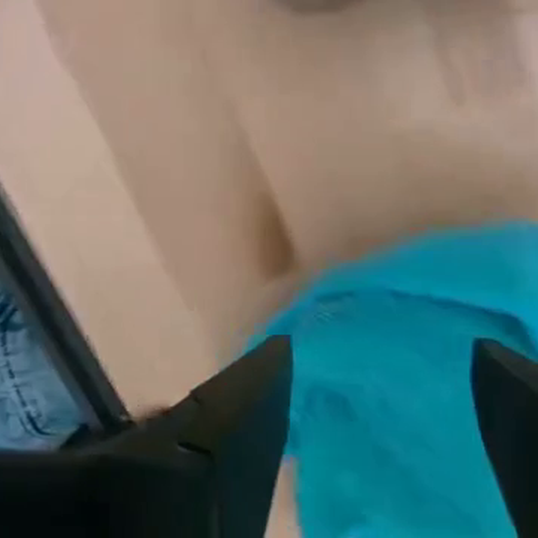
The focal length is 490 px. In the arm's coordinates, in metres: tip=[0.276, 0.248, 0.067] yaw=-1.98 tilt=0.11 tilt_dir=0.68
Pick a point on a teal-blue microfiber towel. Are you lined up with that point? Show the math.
Teal-blue microfiber towel: at (386, 322)
Spot straight below the gripper: (388, 278)
Error right in the picture ≈ 0.000 m
Error up in the picture ≈ -0.017 m
Picture right, in the arm's axes = (cos(yaw), sin(yaw)) = (cos(-1.98), sin(-1.98)) = (-0.398, -0.917)
Picture up, in the arm's axes = (-sin(yaw), cos(yaw)) = (0.917, -0.398)
Move = error right · picture right + error up · picture up = 0.000 · (-0.398, -0.917) + (-0.017) · (0.917, -0.398) = (-0.016, 0.007) m
New position = tip + move = (0.276, 0.248) + (-0.016, 0.007) = (0.260, 0.255) m
Length of the move = √((-0.016)² + 0.007²) = 0.017 m
Lined up (within 0.02 m)? 0.017 < 0.02, so yes
